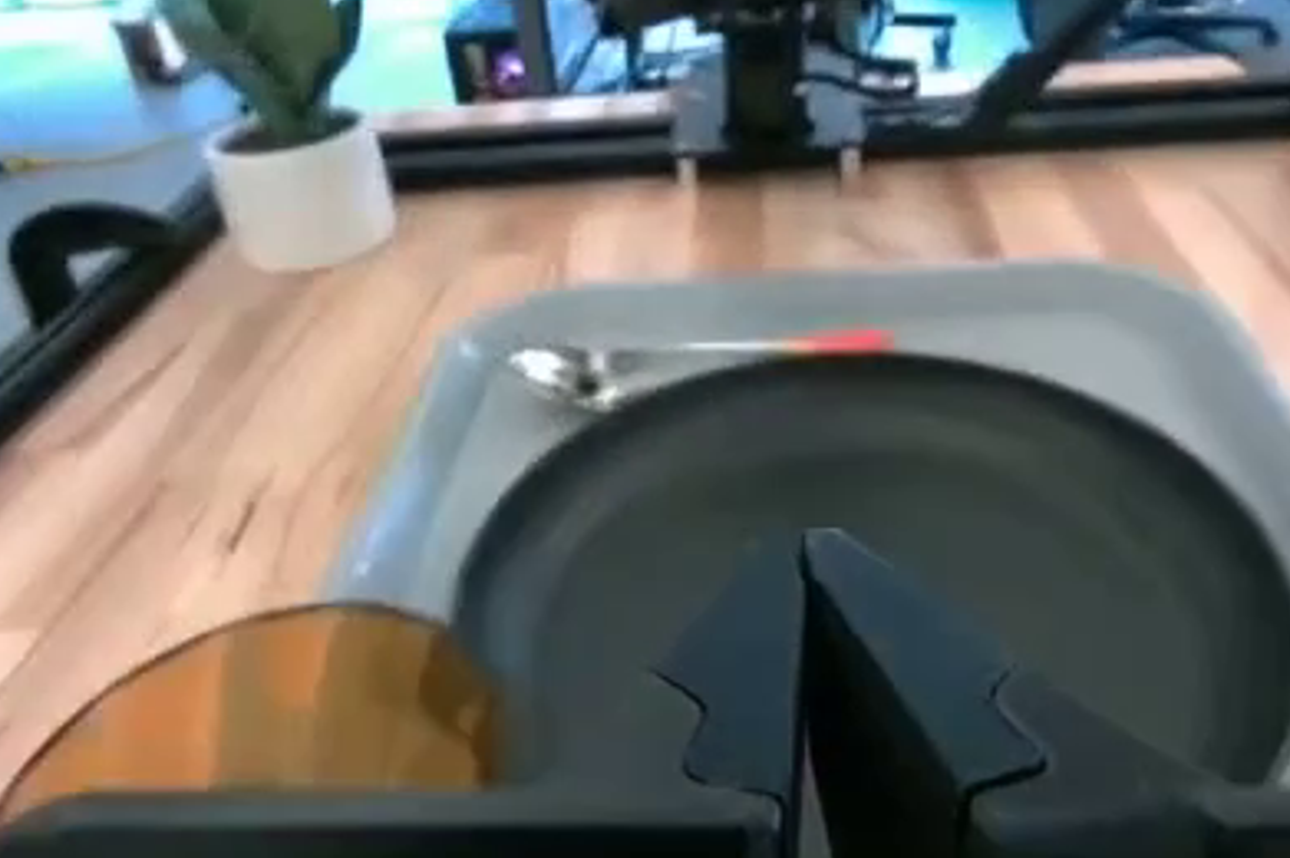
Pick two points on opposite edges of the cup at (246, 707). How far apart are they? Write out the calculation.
Actual span ≈ 7.8 cm
Opposite edges: (62, 723), (490, 688)
Span in pixels = √((490 - 62)² + (723 - 688)²) = 429 px
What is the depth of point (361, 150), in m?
0.636
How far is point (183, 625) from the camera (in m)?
0.385
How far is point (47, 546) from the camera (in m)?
0.431
